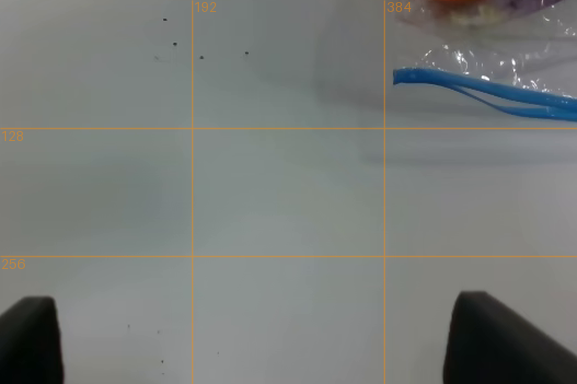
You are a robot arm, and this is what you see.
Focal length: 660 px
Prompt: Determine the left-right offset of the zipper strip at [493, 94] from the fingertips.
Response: Right 6.1 in.

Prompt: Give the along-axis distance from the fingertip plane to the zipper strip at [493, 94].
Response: 11.6 in.

